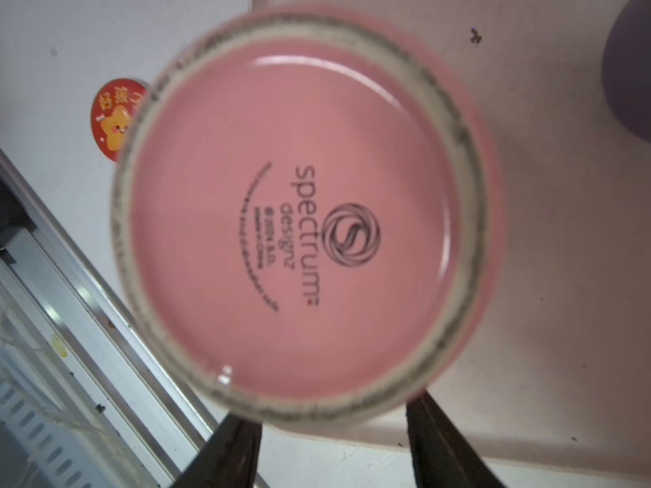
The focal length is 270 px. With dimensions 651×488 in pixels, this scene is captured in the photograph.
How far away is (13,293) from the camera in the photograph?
19.9cm

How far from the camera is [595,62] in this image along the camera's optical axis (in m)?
0.14

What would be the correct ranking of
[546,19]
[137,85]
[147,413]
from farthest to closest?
[147,413] > [137,85] > [546,19]

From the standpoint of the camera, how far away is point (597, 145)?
0.15 meters

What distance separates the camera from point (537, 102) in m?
0.15

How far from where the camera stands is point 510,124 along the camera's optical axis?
0.498 ft

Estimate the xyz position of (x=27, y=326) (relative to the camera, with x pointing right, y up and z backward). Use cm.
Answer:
(-21.5, -5.6, -19.9)

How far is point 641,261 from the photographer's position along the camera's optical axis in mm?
150

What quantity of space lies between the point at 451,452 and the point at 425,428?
0.01 m

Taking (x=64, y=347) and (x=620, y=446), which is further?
(x=64, y=347)

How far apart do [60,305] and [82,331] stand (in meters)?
0.02

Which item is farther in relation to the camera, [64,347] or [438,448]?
[64,347]

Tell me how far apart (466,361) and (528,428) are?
0.05 m

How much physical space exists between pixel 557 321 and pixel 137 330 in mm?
268

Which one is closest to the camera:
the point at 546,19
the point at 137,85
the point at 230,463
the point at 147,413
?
the point at 230,463

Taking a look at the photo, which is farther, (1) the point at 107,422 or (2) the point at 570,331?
(1) the point at 107,422

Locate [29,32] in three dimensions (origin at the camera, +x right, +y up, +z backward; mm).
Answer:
(-196, 132, -183)

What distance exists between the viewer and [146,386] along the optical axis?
194 millimetres

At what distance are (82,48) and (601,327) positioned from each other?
35.8 cm

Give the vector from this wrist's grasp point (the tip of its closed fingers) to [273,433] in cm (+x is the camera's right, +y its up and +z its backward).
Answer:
(-3.5, -7.0, -9.2)

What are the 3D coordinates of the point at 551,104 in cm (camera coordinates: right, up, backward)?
(12.5, 7.2, -14.9)

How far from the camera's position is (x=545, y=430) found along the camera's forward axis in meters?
0.16

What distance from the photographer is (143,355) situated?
192mm

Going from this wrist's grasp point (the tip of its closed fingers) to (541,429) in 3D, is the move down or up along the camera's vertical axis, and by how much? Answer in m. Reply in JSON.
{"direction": "down", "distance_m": 0.055}

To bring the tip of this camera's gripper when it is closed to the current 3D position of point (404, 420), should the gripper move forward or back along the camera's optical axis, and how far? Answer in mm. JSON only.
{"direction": "forward", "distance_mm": 78}

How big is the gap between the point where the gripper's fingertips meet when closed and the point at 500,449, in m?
0.14

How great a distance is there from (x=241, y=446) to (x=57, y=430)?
9.03 inches
